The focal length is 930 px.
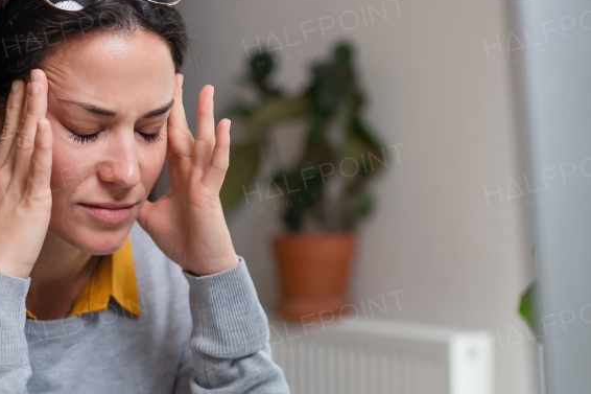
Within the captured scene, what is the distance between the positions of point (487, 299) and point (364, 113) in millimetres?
423

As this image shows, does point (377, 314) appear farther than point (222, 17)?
Yes

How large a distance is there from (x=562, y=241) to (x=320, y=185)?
4.78 feet

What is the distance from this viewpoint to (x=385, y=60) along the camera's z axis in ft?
5.68

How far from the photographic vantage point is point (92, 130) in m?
0.66

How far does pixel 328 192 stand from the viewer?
1.74 metres

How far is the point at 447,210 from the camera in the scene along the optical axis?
5.39 ft

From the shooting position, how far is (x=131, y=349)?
820 millimetres

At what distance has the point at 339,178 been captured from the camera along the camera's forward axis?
173 cm

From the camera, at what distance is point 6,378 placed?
0.64m

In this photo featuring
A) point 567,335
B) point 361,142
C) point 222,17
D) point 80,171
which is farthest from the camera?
point 361,142

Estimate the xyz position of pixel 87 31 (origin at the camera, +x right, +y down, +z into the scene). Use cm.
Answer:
(-15, -12, 67)

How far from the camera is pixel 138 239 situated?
824mm

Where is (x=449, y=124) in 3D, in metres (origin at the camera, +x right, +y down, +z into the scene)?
(0.26, -0.12, 1.63)

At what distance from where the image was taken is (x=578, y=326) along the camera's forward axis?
277 millimetres

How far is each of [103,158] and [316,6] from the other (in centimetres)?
114

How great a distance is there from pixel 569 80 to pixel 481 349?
1292 millimetres

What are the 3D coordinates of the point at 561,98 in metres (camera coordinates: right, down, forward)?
(0.08, -0.03, 0.28)

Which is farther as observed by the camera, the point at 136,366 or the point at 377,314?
the point at 377,314

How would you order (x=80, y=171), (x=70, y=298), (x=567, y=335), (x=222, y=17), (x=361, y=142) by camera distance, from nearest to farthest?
(x=567, y=335) < (x=80, y=171) < (x=70, y=298) < (x=222, y=17) < (x=361, y=142)

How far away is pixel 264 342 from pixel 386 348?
33.3 inches

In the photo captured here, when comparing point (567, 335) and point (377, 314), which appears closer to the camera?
point (567, 335)

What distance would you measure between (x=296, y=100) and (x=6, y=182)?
1.08 m
